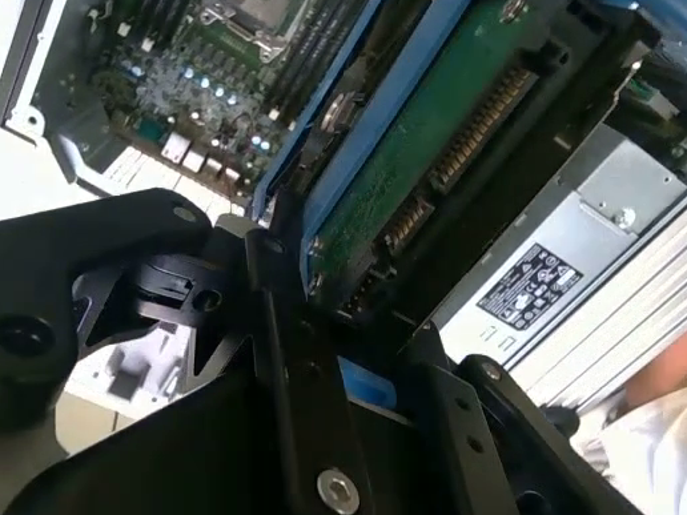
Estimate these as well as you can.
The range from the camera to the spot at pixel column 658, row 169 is 14.2 inches.
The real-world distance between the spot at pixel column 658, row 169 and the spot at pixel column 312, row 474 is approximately 14.6 inches.
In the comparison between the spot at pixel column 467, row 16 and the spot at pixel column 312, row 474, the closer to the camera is the spot at pixel column 312, row 474.
